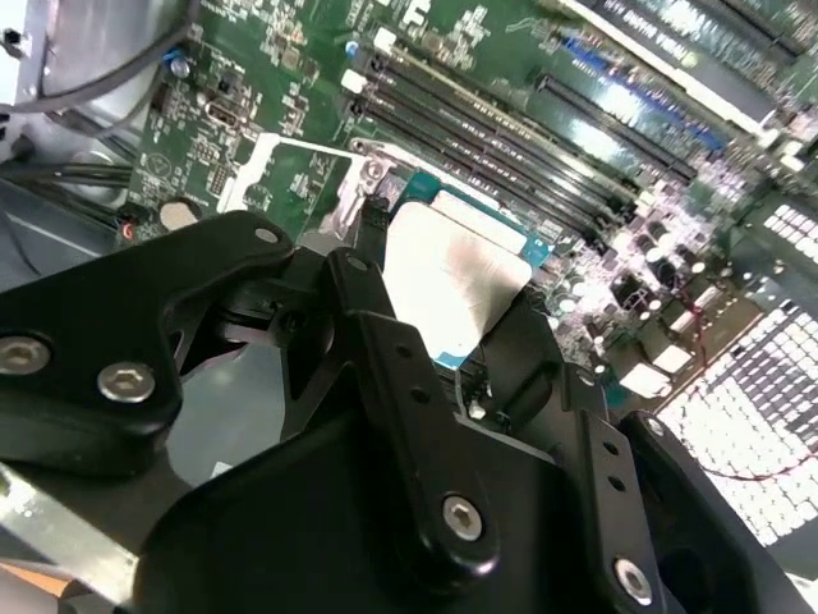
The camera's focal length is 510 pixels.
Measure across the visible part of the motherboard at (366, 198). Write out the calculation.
Actual span ≈ 32.5 cm
Edge pixels: (131, 198), (763, 198)
Span in pixels = 763 - 131 = 632 px
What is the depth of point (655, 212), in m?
0.26
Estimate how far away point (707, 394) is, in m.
0.26
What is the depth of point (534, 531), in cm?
7.4
